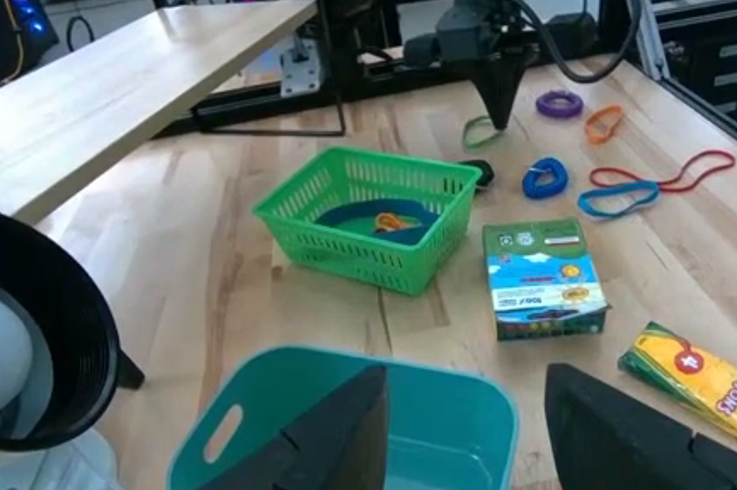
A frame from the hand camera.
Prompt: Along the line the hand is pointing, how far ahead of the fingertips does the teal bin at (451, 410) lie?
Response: Approx. 0.153 m.

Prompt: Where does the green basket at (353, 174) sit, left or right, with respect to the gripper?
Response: Looks like left.

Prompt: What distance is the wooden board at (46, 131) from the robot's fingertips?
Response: The fingertips are 0.390 m from the wooden board at (46, 131).

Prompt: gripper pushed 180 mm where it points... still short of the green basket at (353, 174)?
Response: yep

